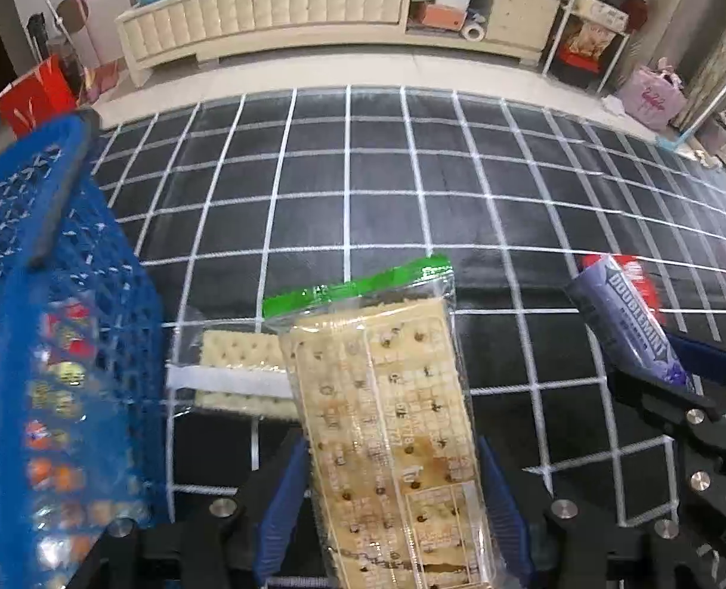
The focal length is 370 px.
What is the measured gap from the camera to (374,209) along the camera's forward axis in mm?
240

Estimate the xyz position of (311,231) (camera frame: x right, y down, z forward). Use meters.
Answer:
(-0.033, -0.041, 0.230)

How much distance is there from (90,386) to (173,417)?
2.96 inches

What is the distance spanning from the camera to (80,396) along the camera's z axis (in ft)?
0.313

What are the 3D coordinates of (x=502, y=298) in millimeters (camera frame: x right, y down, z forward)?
(84, 1, 209)

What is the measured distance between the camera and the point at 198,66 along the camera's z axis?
1209 mm

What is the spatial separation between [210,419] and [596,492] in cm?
21.9

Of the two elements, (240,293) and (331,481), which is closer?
(331,481)

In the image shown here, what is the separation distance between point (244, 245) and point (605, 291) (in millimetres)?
202

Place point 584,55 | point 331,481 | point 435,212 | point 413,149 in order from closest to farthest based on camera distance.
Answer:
point 331,481
point 435,212
point 413,149
point 584,55

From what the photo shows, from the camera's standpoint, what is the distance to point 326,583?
5.26 inches

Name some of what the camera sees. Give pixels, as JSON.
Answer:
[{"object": "cream low cabinet", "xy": [290, 6]}]

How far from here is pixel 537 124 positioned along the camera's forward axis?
306mm

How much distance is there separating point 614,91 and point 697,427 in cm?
181.4

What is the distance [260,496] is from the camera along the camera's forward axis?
3.03 inches

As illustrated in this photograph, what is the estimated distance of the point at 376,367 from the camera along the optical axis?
112mm

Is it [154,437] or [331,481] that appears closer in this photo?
[331,481]

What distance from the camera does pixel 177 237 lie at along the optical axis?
0.229m
